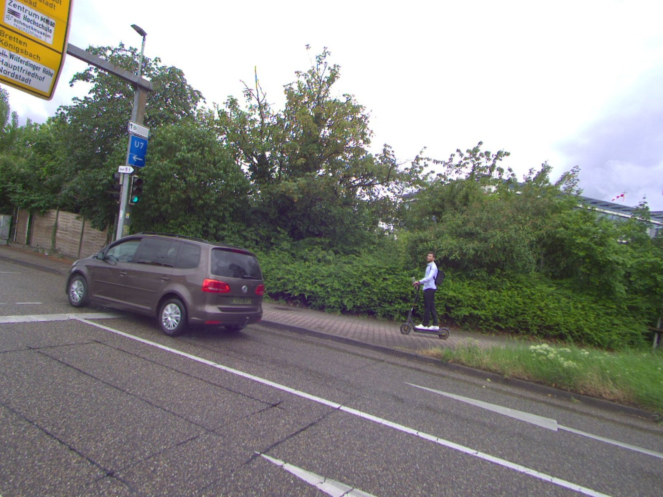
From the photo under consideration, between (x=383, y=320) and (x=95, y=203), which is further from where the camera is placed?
(x=95, y=203)

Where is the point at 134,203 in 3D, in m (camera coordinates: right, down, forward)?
(-6.23, -1.37, 12.73)

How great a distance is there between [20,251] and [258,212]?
446 inches

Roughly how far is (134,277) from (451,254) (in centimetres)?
883

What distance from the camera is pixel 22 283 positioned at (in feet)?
32.6

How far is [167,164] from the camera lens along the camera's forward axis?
1194 centimetres

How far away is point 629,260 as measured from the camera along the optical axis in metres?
11.4

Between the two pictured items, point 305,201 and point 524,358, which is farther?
point 305,201

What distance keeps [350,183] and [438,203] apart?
14.9 feet

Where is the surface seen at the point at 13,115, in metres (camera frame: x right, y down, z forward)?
(-16.99, -6.83, 21.53)

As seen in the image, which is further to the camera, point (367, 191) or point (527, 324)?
point (367, 191)

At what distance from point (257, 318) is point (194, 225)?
26.1 ft

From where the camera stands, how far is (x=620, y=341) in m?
12.0

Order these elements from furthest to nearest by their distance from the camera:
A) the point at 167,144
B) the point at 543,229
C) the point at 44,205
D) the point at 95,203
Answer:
the point at 44,205 > the point at 95,203 > the point at 543,229 > the point at 167,144

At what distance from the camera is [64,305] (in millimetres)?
7836

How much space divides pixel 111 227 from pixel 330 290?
31.2 feet

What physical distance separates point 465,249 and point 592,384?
19.8 feet

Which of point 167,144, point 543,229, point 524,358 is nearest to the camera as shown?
point 524,358

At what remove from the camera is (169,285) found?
22.1 feet

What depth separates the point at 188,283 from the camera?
21.4 ft

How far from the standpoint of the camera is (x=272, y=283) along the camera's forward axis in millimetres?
7151

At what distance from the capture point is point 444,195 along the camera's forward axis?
595 inches

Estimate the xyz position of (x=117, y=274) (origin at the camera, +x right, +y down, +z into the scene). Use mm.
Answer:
(-3901, 463, 7326)
